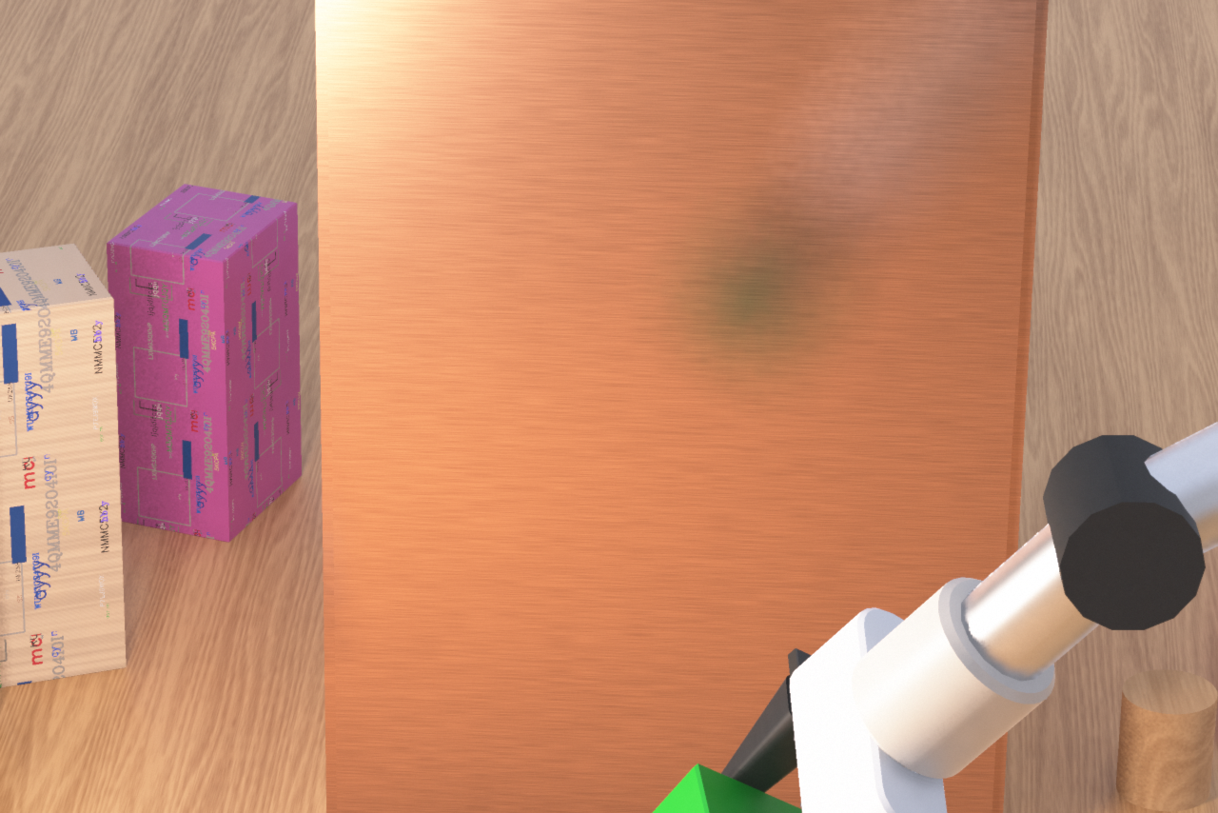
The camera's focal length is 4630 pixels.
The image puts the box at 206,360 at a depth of 2.4 meters.
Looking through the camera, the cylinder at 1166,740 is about 2.2 meters away.
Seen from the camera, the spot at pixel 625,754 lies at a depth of 2.2 meters.
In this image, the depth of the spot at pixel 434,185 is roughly 2.1 meters.
